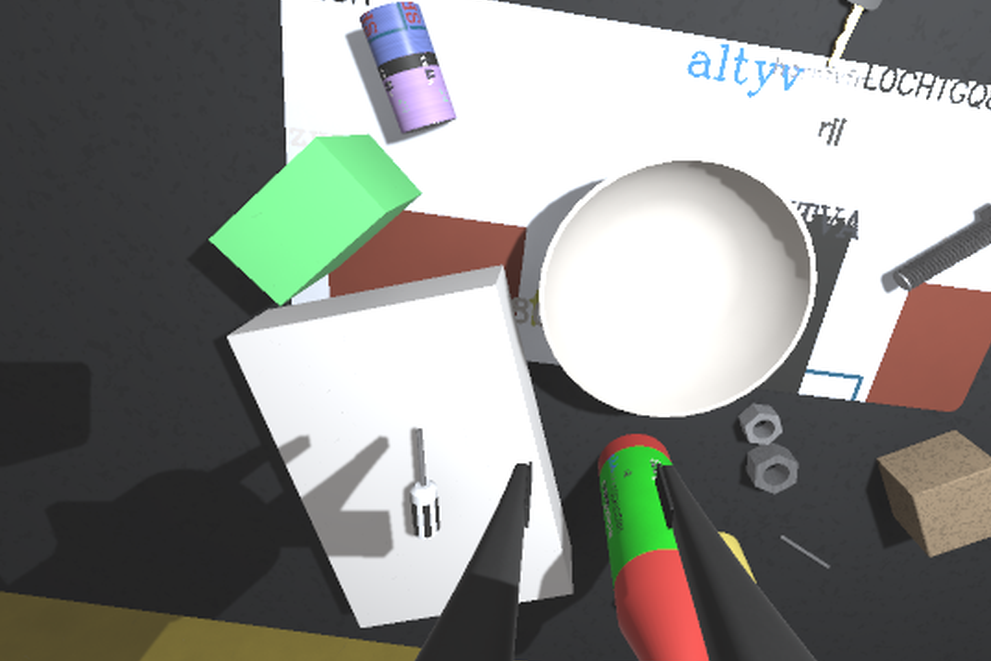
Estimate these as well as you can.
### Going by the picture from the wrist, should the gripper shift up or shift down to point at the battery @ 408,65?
up

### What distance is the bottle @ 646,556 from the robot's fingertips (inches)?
7.6

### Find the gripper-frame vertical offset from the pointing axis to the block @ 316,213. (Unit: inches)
up: 1.5

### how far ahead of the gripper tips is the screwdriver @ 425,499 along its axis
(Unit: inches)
6.1

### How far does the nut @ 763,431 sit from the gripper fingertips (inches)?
11.8

